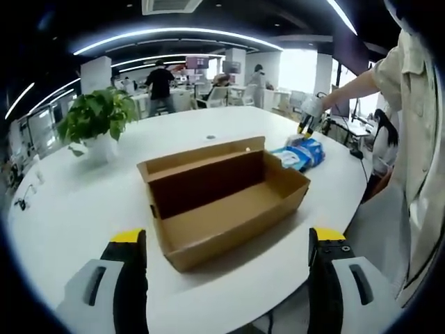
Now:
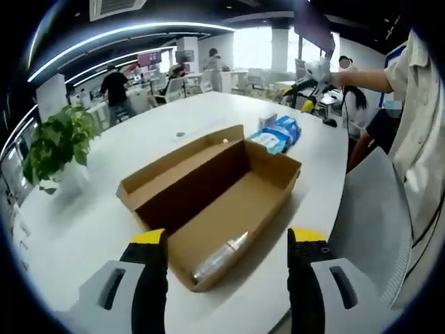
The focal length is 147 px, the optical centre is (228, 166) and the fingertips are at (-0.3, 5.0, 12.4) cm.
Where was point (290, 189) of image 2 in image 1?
[296, 205]
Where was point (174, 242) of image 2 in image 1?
[171, 223]
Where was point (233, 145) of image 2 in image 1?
[252, 152]
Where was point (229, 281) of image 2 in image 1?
[214, 270]
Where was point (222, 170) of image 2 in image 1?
[236, 173]
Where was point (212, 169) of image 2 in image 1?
[228, 170]
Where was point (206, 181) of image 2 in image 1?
[219, 177]
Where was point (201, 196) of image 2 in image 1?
[211, 190]
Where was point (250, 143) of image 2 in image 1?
[268, 155]
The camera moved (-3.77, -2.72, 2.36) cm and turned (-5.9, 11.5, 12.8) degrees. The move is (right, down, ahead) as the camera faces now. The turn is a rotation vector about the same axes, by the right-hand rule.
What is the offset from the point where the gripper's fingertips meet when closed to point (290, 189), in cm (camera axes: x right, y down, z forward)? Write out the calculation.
Match in image 1: (296, 205)
Lens distortion: small
Corrected for the turn = (296, 205) rotated by (5.9, -11.5, -12.8) degrees = (267, 176)
Parallax in x = 267 − 290 = -23 px
Pixels from centre = 267 − 228 = 39 px
Depth = (focal length × move right − pixels from centre × move ahead) ÷ parallax = (147 × (-3.77) − 39 × 2.36) ÷ (-23) = (-554.19 − 92.04) ÷ (-23) = -646.23 ÷ (-23) = 28.1 cm
Right of the camera ≈ 12.8 cm
Down from the camera ≈ 4.8 cm
Offset = (right, down, depth) − fingertips = (12.8, 4.8, 28.1) − (-0.3, 5.0, 12.4) = (13.1, -0.2, 15.7) cm
Between the fingers? no
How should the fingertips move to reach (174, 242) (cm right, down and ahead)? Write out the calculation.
Match in image 1: (171, 223)
Lens distortion: too large to triangulate
Depth by eye ≈ 23.9 cm
Right of the camera ≈ -10.1 cm
Down from the camera ≈ 14.5 cm
Offset = (right, down, depth) − fingertips = (-10.1, 14.5, 23.9) − (-0.3, 5.0, 12.4) = (-9.8, 9.5, 11.5) cm
Between the fingers? no
